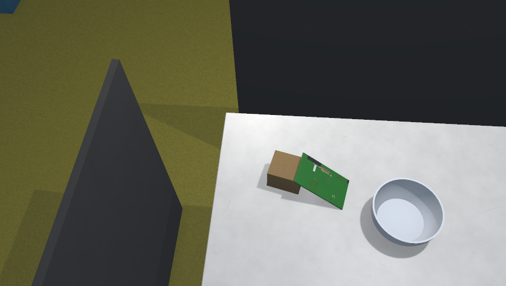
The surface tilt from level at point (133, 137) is 90 deg.
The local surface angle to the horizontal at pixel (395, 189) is 70 deg.
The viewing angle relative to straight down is 32 deg.
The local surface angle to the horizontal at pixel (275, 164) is 0 deg.
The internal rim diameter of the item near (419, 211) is 15.7 cm.
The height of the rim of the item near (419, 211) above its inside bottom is 6.7 cm.
